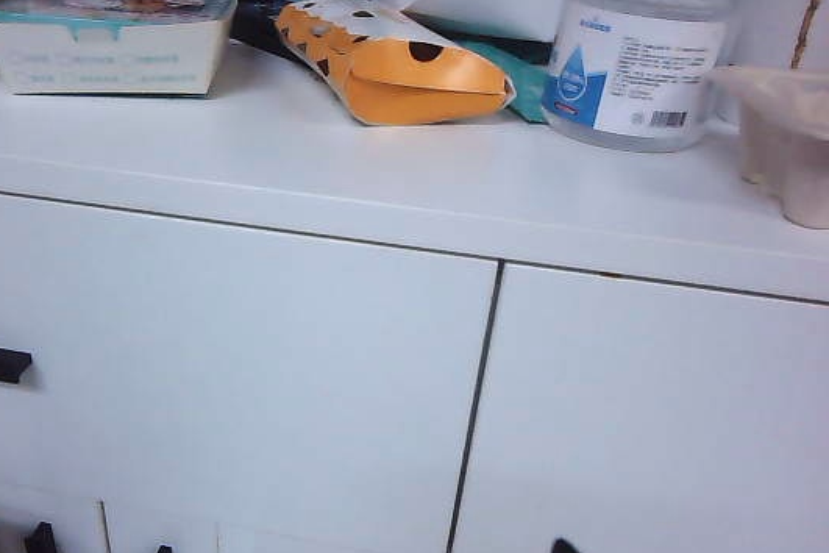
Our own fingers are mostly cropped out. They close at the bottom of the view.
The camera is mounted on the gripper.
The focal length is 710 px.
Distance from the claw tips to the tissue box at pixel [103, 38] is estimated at thirty-four centimetres.
